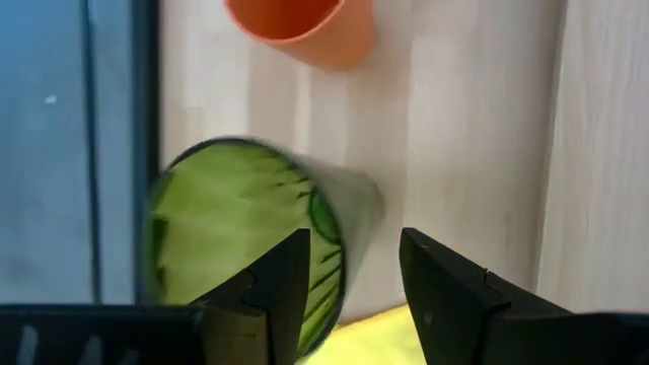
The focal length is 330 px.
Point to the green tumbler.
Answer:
(243,233)

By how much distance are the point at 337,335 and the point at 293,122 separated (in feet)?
0.601

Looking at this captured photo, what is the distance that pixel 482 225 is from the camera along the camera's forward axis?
236 mm

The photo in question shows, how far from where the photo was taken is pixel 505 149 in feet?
0.746

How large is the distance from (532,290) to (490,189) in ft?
0.234

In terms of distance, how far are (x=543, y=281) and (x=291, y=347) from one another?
0.605 feet

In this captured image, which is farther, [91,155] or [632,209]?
[91,155]

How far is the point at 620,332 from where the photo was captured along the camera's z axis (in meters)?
0.035

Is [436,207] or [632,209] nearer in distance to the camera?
[632,209]

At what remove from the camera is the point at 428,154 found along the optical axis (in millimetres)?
245

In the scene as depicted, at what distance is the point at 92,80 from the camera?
1.138ft

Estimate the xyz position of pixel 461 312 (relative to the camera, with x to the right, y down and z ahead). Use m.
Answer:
(0.028, 0.026, 0.067)

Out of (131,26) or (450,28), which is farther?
(131,26)

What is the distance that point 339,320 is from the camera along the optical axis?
0.277 metres

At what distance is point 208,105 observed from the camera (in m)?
0.306

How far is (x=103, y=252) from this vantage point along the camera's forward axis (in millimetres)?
358

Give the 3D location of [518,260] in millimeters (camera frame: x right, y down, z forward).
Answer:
(135, 52, 230)

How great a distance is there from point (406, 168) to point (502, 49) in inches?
4.12
